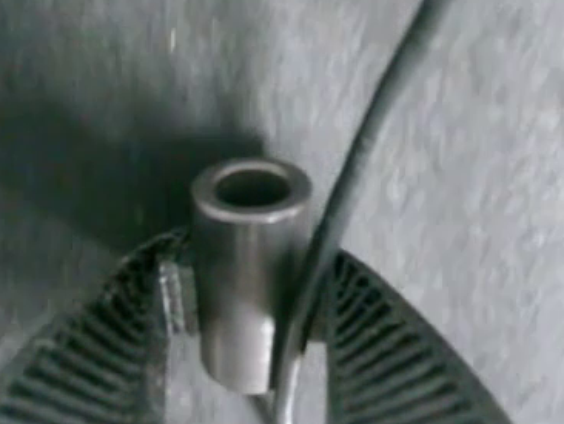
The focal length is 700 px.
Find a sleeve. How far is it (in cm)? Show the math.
Pixel: (241, 307)
Edges: (251, 158), (251, 395)
Apparent span = 395 - 158 = 237 px
Actual span ~ 4.1 cm
Depth = focal length * actual span / apparent span = 700 * 4.1 / 237 = 12.1 cm
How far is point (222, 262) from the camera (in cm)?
10.8
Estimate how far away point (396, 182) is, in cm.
13.0
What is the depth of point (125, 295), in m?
0.107
